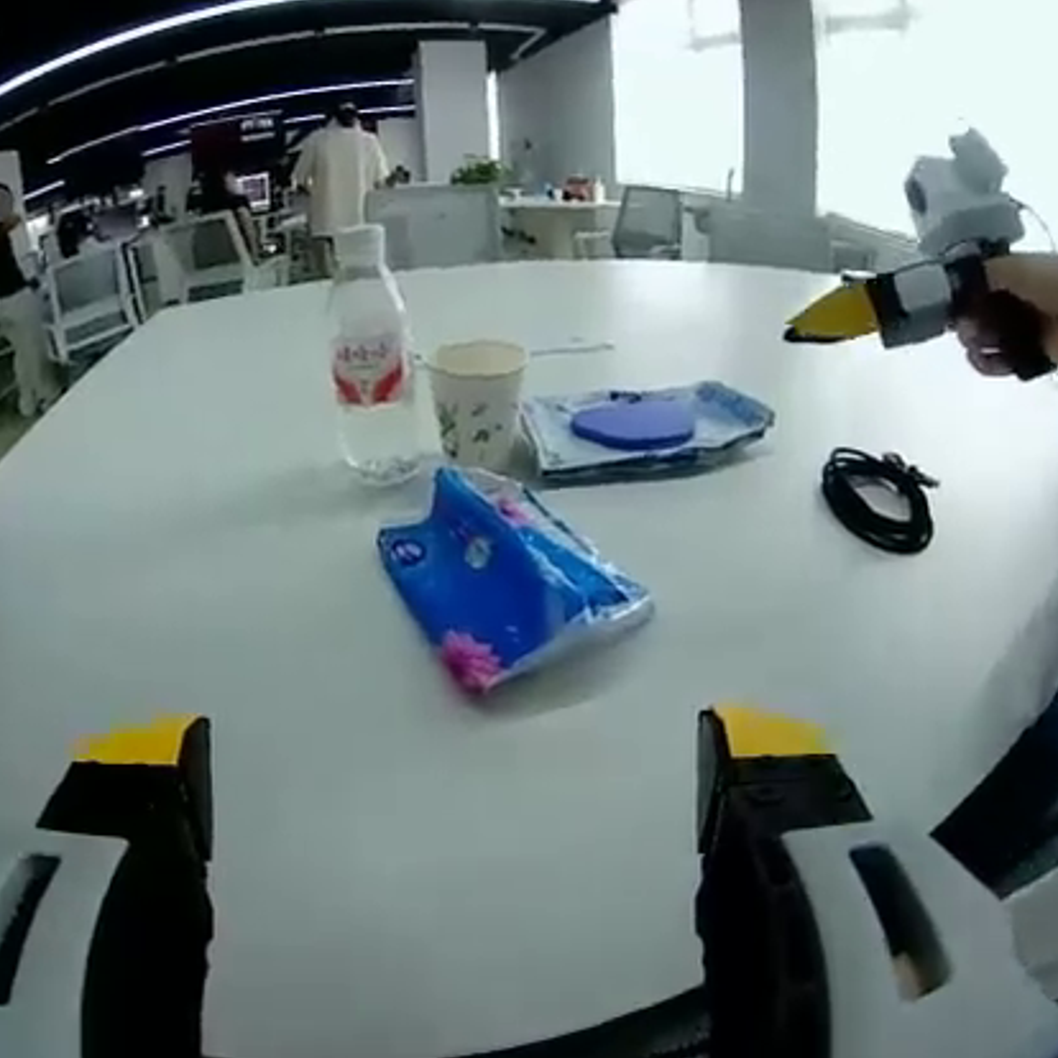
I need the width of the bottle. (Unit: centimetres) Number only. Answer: 4.9
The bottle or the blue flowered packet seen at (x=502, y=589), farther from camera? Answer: bottle
